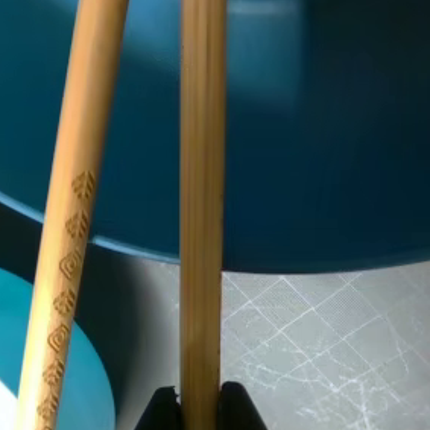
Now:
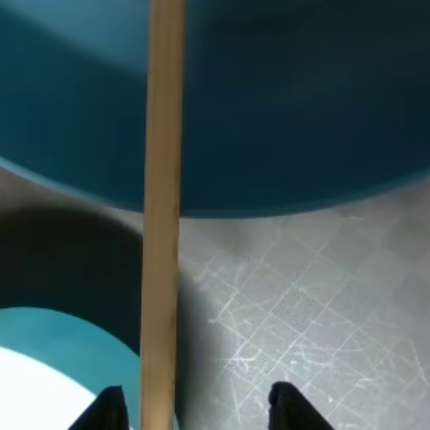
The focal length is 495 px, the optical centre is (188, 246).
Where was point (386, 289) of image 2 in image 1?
[348, 330]
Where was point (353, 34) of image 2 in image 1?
[367, 49]
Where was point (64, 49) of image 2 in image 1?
[41, 5]
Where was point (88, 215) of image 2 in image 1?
hidden
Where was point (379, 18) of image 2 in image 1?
[401, 38]
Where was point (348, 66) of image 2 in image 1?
[351, 88]
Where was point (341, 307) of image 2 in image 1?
[297, 336]
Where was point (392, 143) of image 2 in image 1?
[354, 214]
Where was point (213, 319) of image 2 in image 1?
[167, 316]
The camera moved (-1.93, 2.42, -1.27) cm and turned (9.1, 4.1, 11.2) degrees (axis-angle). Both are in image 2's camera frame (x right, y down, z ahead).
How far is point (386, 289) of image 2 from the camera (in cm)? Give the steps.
In image 1: (348, 330)
Lens distortion: small
Corrected for the turn = (348, 330) rotated by (-9.1, -4.1, -11.2) degrees = (336, 380)
Shift in y = 380 − 289 = 91 px
Pixels from centre = 380 − 246 = 134 px
Depth = (focal length × move down − pixels from centre × move ahead) ÷ shift = (495 × 2.42 − 134 × (-1.27)) ÷ 91 = (1197.9 − (-170.18)) ÷ 91 = 1368.08 ÷ 91 = 15.0 cm
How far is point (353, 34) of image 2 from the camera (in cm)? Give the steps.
In image 1: (367, 49)
Lens distortion: small
Corrected for the turn = (367, 49) rotated by (-9.1, -4.1, -11.2) degrees = (289, 113)
Shift in y = 113 − 34 = 79 px
Pixels from centre = 113 − 246 = -133 px
Depth = (focal length × move down − pixels from centre × move ahead) ÷ shift = (495 × 2.42 − (-133) × (-1.27)) ÷ 79 = (1197.9 − 168.91) ÷ 79 = 1028.99 ÷ 79 = 13.0 cm
